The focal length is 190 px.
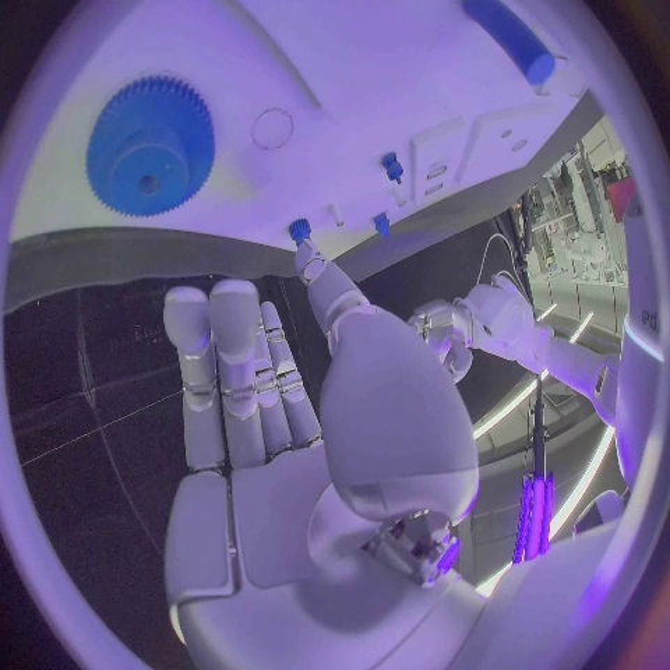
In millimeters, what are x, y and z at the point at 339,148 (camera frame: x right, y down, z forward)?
(8, -102, 105)

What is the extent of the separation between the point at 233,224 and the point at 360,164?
0.360 feet

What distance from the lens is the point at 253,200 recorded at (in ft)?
0.39

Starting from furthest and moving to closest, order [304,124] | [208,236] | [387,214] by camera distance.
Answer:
[387,214] → [208,236] → [304,124]

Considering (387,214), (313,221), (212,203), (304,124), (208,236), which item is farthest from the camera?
(387,214)

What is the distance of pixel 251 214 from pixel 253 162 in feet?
0.16

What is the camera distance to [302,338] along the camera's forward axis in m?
1.06

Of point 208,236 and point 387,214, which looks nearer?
point 208,236

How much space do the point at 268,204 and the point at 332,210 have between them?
0.07 metres

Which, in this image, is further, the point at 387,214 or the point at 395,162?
the point at 387,214

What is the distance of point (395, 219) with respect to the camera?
0.878 ft

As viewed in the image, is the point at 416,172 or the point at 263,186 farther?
the point at 416,172

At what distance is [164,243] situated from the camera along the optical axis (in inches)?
4.12

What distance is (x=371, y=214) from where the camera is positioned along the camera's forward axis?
0.731 ft

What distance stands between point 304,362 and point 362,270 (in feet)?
2.10

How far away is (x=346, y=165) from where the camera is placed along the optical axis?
123 millimetres

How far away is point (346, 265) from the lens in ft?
1.42

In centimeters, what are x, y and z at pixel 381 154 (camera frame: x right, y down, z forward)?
(4.2, -11.5, 12.1)

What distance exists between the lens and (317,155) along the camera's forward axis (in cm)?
10.5

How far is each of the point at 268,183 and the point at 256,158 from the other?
2.4cm

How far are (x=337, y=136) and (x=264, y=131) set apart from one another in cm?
4.6

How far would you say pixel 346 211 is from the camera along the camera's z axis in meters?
0.19

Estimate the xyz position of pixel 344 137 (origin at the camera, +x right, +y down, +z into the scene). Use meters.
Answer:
(0.010, -0.102, 0.097)
